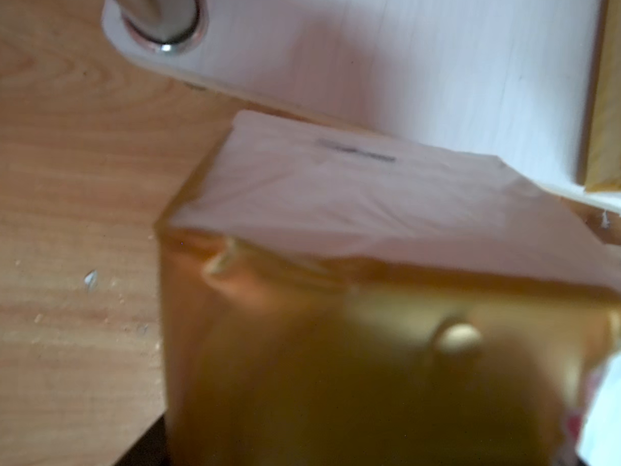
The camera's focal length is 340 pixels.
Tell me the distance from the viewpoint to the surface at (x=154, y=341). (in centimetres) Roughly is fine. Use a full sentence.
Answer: Measured from the camera, the surface at (x=154, y=341) is 21 centimetres away.
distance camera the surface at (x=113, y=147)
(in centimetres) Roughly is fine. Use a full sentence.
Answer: From where the picture was taken, the surface at (x=113, y=147) is about 20 centimetres away.
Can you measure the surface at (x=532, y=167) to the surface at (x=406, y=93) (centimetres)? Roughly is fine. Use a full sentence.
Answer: Between the surface at (x=532, y=167) and the surface at (x=406, y=93), the distance is 8 centimetres.
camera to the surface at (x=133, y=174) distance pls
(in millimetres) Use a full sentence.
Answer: From the lens, the surface at (x=133, y=174) is about 198 millimetres away.
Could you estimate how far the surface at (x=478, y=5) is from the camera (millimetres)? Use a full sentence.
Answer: The z-distance from the camera to the surface at (x=478, y=5) is 147 millimetres.
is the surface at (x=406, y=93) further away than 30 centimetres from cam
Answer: Nope.
